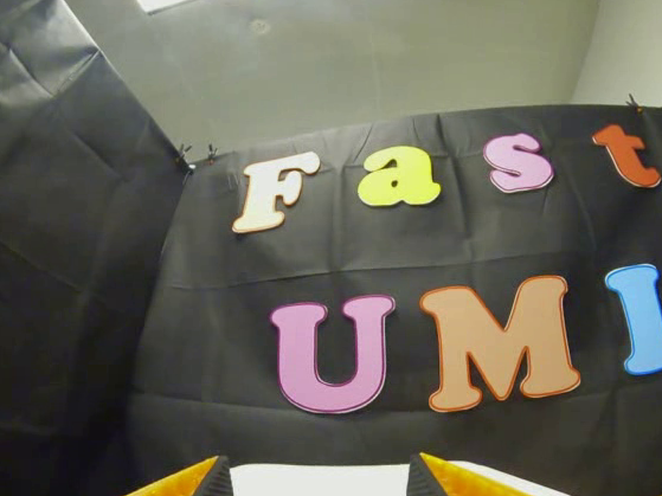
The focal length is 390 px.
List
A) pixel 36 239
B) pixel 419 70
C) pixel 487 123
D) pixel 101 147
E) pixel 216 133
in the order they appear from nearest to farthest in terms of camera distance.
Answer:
pixel 36 239 < pixel 101 147 < pixel 487 123 < pixel 419 70 < pixel 216 133

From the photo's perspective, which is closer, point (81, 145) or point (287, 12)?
point (81, 145)

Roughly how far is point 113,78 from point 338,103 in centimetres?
144.9

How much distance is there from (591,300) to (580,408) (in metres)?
0.27

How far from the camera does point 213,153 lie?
132.5 centimetres

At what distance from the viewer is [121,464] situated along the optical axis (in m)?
0.71

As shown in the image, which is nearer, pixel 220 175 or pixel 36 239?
pixel 36 239

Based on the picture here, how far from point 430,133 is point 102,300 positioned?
1.04 meters

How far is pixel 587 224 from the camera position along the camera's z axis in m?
0.76

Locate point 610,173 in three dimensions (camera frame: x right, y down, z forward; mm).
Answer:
(752, -250, 790)

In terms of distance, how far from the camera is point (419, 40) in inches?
64.20

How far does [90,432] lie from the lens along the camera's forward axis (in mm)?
651

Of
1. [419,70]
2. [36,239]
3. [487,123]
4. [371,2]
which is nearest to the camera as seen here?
[36,239]

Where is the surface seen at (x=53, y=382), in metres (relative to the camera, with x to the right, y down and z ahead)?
(-0.586, 0.309, 0.583)

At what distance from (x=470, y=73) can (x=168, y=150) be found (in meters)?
1.65

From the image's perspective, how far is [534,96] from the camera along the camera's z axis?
1867mm

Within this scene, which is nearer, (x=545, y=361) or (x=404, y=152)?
(x=545, y=361)

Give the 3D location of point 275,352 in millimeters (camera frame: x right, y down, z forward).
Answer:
(-128, 272, 824)

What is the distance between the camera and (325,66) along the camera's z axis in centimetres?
181.0

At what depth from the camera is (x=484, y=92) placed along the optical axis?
6.217ft

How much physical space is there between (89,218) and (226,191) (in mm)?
469

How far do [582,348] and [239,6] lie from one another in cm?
202.6

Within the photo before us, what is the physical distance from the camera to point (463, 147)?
98.4 centimetres
